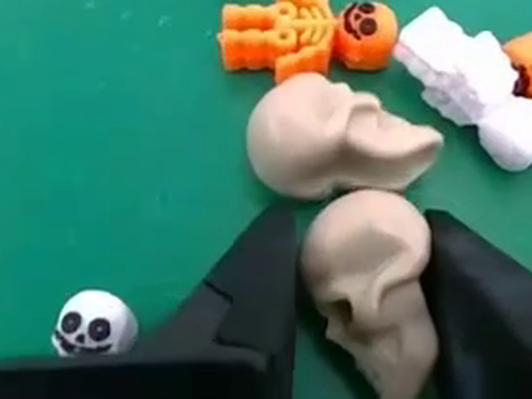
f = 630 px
If the beige skull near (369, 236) gets towed away from the middle of the image, which side goes last, right or left?
A. left
B. right

A

If something struck the beige skull on its left as seen in the photo, would the beige skull move toward the middle or the edge of the frame?
A. the edge
B. the middle

A

